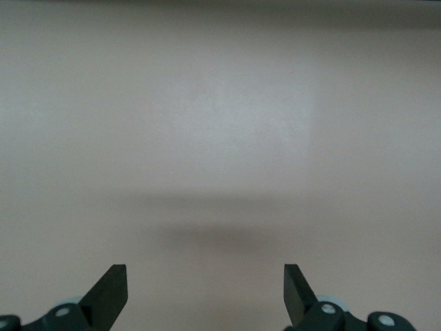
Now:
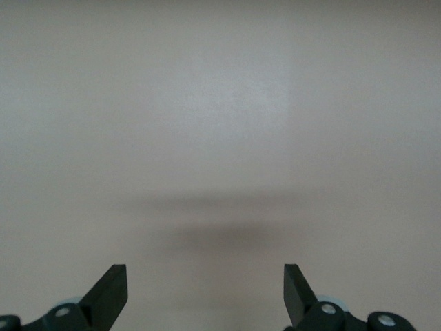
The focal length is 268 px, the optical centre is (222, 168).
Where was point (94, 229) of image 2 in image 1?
[104, 259]
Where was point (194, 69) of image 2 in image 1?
[223, 106]
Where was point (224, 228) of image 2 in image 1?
[240, 269]
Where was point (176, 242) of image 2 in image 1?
[188, 279]
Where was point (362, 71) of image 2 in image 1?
[393, 121]
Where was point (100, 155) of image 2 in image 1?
[119, 185]
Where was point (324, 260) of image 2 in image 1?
hidden
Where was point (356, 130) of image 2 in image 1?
[382, 180]
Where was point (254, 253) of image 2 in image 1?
[268, 297]
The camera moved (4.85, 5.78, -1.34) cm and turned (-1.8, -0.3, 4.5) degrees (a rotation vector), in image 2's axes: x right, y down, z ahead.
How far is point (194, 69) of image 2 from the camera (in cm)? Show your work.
In image 1: (223, 106)
Lens distortion: small
With the camera's turn undone = (223, 106) rotated by (1.8, 0.3, -4.5) degrees = (219, 97)
Shift in y = 97 - 69 = 28 px
Pixels from centre = 97 - 168 = -71 px
Depth = (focal length * move down - pixels from centre * move ahead) / shift = (268 * 5.78 - (-71) * (-1.34)) / 28 = (1549.04 - 95.14) / 28 = 1453.9 / 28 = 51.9 cm
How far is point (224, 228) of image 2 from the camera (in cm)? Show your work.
In image 1: (240, 269)
Lens distortion: small
With the camera's turn undone = (240, 269) rotated by (1.8, 0.3, -4.5) degrees = (249, 258)
Shift in y = 258 - 228 = 30 px
Pixels from centre = 258 - 168 = 90 px
Depth = (focal length * move down - pixels from centre * move ahead) / shift = (268 * 5.78 - 90 * (-1.34)) / 30 = (1549.04 - (-120.6)) / 30 = 1669.64 / 30 = 55.7 cm
